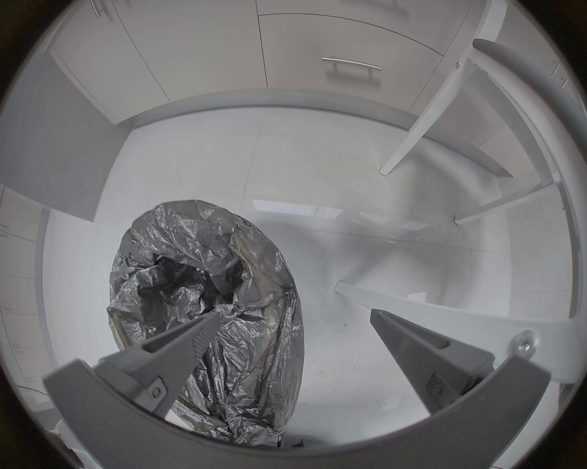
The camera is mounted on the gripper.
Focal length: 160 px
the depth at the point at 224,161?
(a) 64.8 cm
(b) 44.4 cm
(b) 44.4 cm
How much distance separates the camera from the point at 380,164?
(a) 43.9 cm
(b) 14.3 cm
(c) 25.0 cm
(a) 43.9 cm
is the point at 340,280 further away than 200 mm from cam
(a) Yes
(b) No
(a) Yes
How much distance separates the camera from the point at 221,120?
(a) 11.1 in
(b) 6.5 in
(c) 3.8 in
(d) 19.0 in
(d) 19.0 in
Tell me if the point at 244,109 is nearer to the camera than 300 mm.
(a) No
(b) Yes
(a) No
